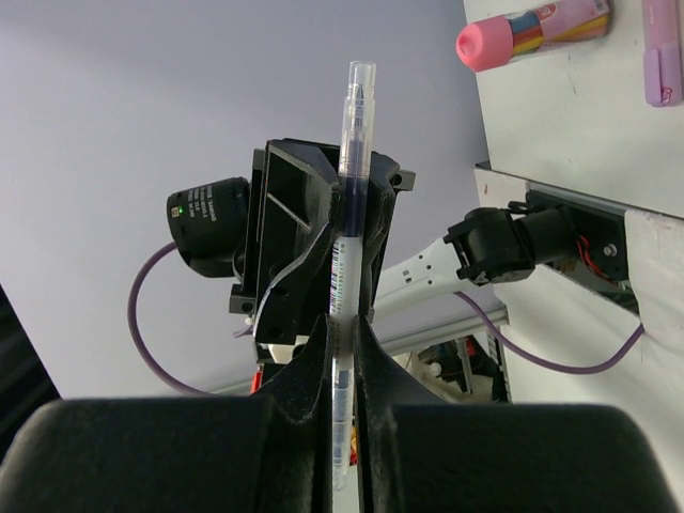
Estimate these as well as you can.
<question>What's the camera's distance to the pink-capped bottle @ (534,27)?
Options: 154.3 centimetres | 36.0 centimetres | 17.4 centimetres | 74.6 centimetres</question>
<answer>36.0 centimetres</answer>
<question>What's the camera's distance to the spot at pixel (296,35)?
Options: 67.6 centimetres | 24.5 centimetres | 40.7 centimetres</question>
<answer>67.6 centimetres</answer>
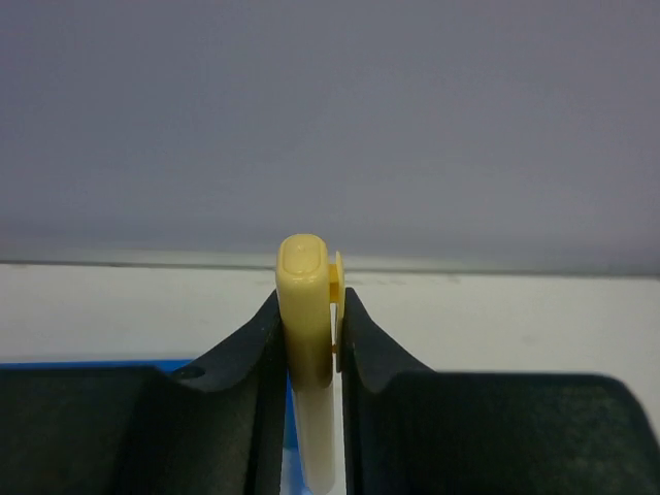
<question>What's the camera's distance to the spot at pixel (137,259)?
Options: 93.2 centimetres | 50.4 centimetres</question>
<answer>50.4 centimetres</answer>
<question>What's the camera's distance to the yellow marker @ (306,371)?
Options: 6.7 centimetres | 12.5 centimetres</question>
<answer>12.5 centimetres</answer>
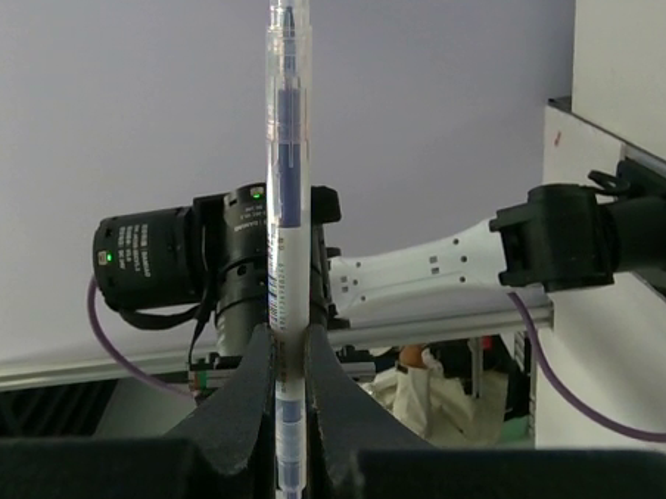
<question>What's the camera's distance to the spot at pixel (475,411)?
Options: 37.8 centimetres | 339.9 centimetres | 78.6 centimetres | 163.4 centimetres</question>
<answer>163.4 centimetres</answer>
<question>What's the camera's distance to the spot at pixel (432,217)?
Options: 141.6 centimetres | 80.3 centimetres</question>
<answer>80.3 centimetres</answer>
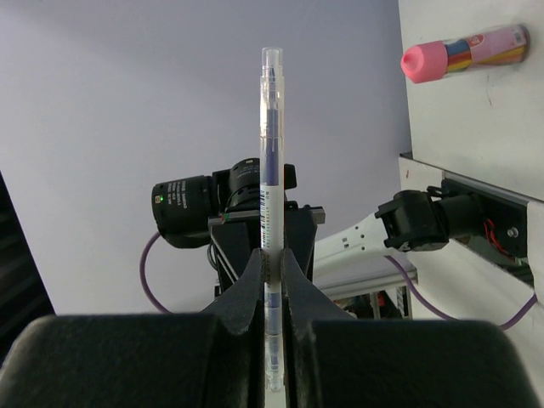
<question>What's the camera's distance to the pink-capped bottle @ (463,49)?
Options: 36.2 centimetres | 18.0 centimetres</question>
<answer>36.2 centimetres</answer>
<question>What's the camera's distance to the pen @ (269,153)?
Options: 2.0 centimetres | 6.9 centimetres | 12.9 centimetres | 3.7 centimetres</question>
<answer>12.9 centimetres</answer>
